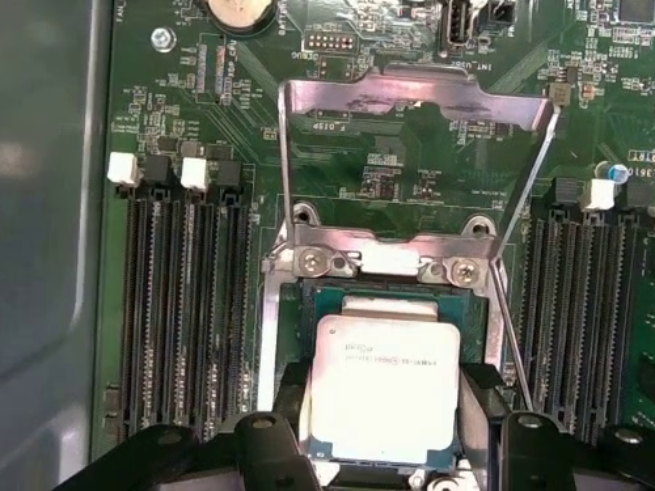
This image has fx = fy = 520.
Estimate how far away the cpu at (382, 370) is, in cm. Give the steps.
Real span ≈ 4.5 cm
Opposite edges: (375, 462), (387, 318)
Span in pixels = √((387 − 375)² + (462 − 318)²) = 144 px
Distance from the camera = focal length × real span / span in pixels = 520 × 4.5 / 144 = 16.2 cm
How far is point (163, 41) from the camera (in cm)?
16.1
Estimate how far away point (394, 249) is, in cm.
16.0
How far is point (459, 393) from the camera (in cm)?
15.2
